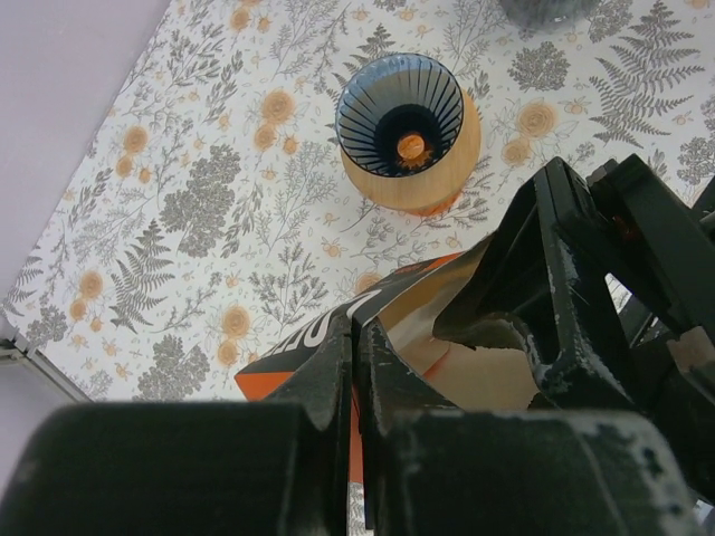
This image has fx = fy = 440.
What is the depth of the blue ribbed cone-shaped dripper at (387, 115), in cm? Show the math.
True size ≈ 9.5 cm
Edges: (336, 115), (463, 115)
Size in the image = 463 - 336 = 127 px
Depth = focal length * true size / size in the image = 440 * 9.5 / 127 = 32.9 cm
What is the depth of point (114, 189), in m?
0.619
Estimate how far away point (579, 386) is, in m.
0.078
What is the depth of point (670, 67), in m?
0.448
